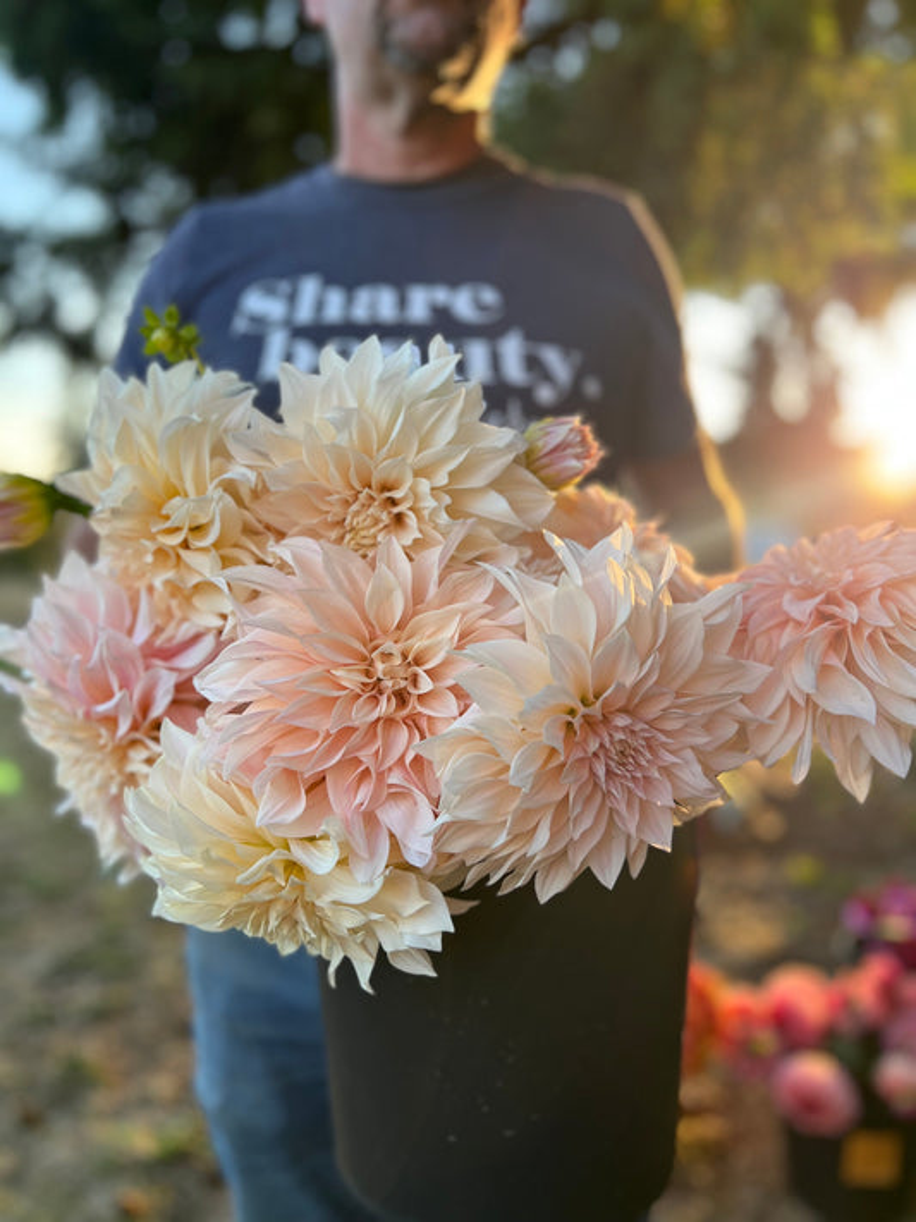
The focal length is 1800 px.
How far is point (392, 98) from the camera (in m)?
1.661
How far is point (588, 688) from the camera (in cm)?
95.8
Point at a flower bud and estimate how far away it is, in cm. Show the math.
Position in the image: (561, 451)
Endpoints: (525, 439), (598, 461)
Size in the image = √((598 - 525)² + (461 - 439)²) = 76 px
Actual size ≈ 4.6 cm
Distance from the camera = focal length × actual size / size in the image = 1800 × 4.6 / 76 = 108.9 cm
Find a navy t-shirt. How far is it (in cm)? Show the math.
Position in the image: (452, 281)
Endpoints: (164, 250), (679, 332)
Size in the image = √((679 - 164)² + (332 - 250)²) = 521 px
Actual size ≈ 47.3 cm
Distance from the camera = focal length × actual size / size in the image = 1800 × 47.3 / 521 = 163.4 cm
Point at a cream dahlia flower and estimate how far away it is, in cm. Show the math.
Position in the image: (592, 724)
Endpoints: (471, 882), (726, 586)
Size in the image = √((726 - 471)² + (882 - 586)²) = 391 px
Actual size ≈ 21.0 cm
Distance from the camera = focal length × actual size / size in the image = 1800 × 21.0 / 391 = 96.7 cm
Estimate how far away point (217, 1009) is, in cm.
156.5
